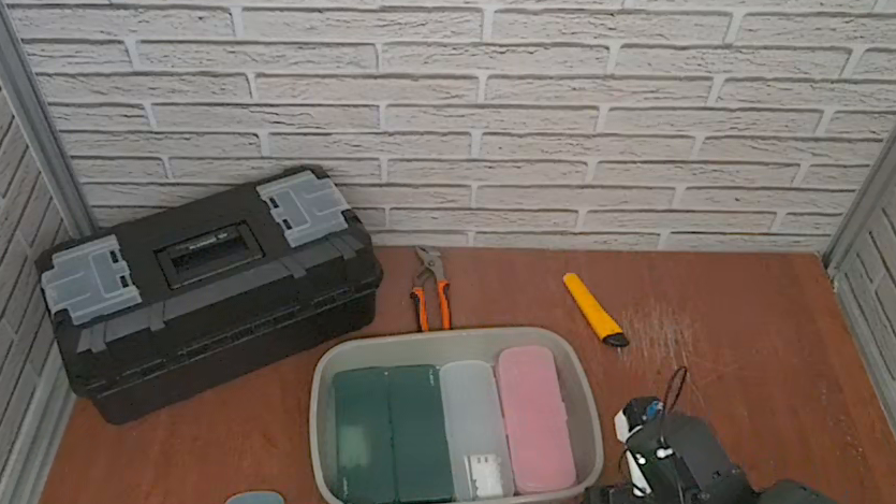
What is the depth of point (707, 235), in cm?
125.2
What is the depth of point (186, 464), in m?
0.998
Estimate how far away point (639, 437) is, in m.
0.663
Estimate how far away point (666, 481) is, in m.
0.634
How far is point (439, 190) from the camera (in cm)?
118.3
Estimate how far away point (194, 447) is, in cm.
101.8
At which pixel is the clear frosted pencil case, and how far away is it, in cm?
(474, 449), 99.9 cm
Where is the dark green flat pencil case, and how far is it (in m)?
(420, 452), 0.979 m
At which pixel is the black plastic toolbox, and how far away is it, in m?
(157, 316), 0.930 m
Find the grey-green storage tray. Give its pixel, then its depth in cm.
(400, 420), 101.0 cm
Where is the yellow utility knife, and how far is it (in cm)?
(602, 324), 114.2 cm
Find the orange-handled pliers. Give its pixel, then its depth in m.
(430, 274), 1.199 m
